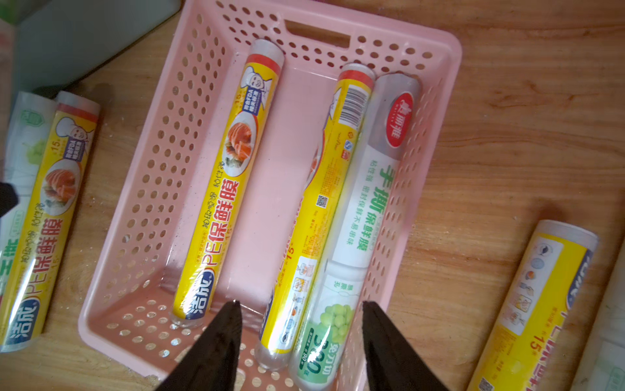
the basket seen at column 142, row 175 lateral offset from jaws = left: 0.164 m
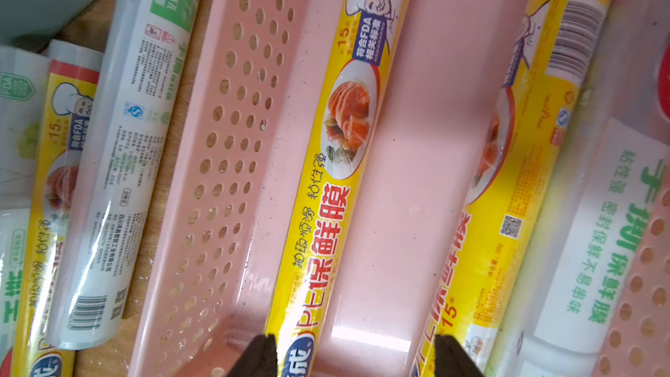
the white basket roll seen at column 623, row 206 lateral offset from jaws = right: 0.128 m
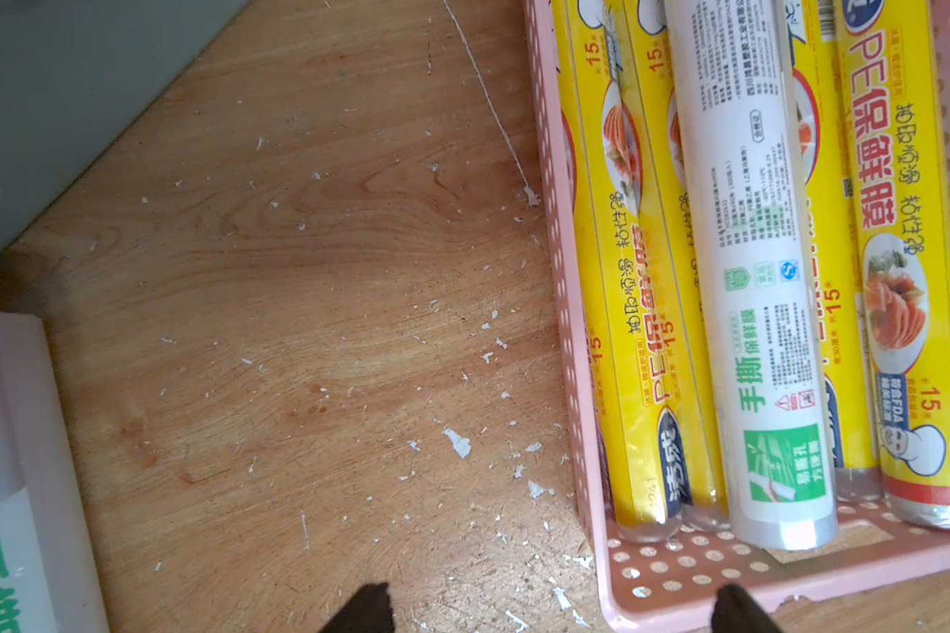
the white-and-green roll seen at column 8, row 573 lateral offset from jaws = left: 0.228 m
